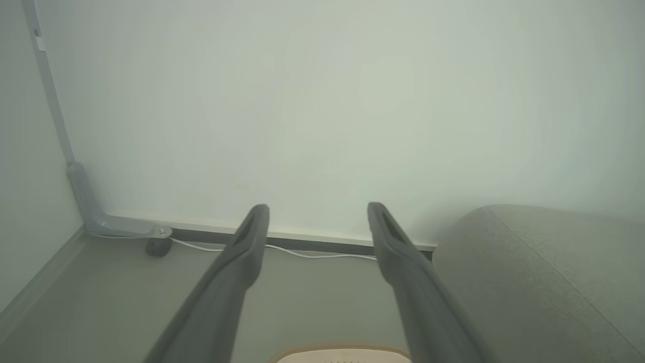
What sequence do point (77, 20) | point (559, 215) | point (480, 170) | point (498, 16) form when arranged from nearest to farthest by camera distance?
point (77, 20) → point (498, 16) → point (559, 215) → point (480, 170)

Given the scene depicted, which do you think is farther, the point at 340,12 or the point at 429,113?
the point at 429,113

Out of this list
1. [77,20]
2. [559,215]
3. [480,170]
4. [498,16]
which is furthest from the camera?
[480,170]

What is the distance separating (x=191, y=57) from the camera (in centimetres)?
48.6

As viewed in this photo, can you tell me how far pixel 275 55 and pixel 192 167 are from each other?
1.120ft

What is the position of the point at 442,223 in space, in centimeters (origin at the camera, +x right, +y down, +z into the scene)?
(39.9, 10.7, 82.3)

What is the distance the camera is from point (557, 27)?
51.6cm

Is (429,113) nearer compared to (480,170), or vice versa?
(429,113)

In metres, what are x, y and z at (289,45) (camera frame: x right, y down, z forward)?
(-0.070, -0.298, 0.495)

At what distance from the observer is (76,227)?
58.1cm

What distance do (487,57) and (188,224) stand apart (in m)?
0.877

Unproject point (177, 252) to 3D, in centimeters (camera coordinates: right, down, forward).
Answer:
(-41.9, 17.6, 69.1)

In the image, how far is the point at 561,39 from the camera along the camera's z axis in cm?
53.0

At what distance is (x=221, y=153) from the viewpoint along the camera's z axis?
1.987 ft

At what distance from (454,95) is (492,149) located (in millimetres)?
219

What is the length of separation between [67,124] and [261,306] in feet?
1.992

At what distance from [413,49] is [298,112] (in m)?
0.284

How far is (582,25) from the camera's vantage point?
514 mm

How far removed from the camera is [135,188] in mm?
631

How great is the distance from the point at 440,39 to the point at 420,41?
0.046 meters

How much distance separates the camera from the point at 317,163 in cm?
64.8

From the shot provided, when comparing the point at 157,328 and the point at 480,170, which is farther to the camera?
the point at 480,170

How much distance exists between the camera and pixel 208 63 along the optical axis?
49.6cm
